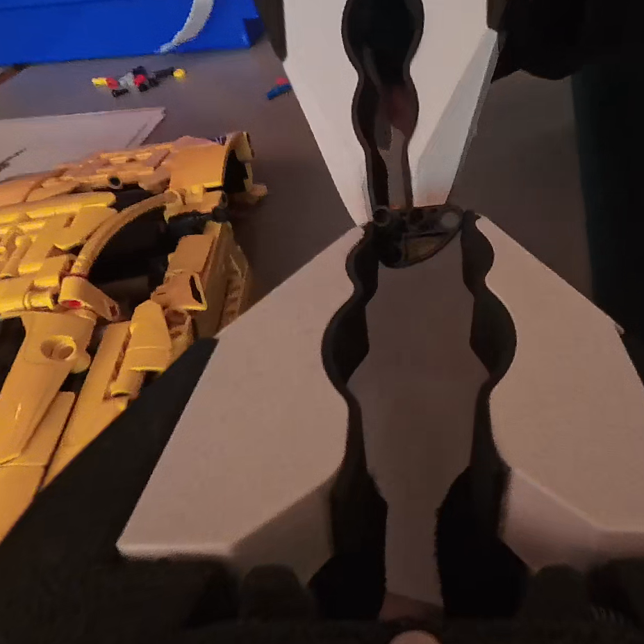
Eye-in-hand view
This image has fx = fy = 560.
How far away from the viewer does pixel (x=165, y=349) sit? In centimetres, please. Looks like 19.4 centimetres.
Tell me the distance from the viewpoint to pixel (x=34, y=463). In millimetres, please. Roughly 169 millimetres.
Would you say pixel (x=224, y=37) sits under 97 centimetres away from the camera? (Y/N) Y
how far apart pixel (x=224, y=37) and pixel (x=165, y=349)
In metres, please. Straight line: 0.394 metres.
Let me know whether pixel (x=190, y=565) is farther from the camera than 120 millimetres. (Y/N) N
